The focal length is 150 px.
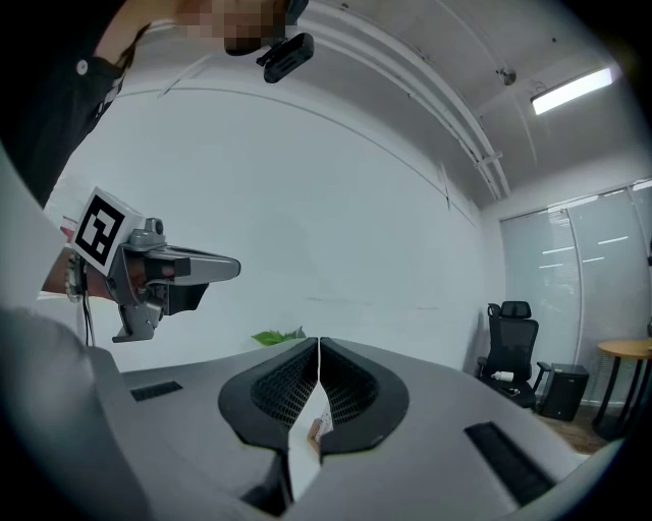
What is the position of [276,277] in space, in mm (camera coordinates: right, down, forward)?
(-186, 70, 577)

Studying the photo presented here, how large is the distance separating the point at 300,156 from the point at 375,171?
18.86 inches

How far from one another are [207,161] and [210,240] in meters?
0.368

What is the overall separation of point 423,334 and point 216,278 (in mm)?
1146

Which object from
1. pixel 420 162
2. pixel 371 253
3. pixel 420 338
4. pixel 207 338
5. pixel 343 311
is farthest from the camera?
pixel 420 162

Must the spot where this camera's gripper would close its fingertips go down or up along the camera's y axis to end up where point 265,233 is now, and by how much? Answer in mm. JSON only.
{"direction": "up", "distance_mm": 154}

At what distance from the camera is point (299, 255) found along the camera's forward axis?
24.46 inches

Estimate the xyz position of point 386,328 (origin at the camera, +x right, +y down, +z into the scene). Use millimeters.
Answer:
(326, 366, 743)

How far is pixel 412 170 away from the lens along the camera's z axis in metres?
1.040

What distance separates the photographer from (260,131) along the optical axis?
2.004 feet

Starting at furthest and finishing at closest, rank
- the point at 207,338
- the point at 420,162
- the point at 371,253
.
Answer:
the point at 420,162, the point at 371,253, the point at 207,338

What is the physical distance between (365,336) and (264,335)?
46.5 centimetres

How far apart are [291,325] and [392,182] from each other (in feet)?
3.347

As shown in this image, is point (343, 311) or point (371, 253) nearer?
point (343, 311)

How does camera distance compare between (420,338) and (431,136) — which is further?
(431,136)

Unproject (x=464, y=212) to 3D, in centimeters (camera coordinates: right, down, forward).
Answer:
(161.9, -54.8, 139.2)

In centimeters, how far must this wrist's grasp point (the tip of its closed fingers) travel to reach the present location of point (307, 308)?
52.4

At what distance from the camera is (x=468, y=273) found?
124.4cm

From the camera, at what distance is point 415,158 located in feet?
3.701

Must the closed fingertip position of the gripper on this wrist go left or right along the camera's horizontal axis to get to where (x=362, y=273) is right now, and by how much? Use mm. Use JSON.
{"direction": "right", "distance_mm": 186}

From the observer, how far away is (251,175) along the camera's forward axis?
57.9 cm

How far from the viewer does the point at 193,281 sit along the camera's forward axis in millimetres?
142

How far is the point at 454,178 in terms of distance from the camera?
4.840 ft

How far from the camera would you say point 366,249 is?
2.467 ft

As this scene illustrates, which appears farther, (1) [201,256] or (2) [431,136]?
(2) [431,136]

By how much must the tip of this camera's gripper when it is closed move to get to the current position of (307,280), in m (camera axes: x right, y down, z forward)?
(-0.065, 0.034, 0.514)

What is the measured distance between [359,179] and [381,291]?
0.625 metres
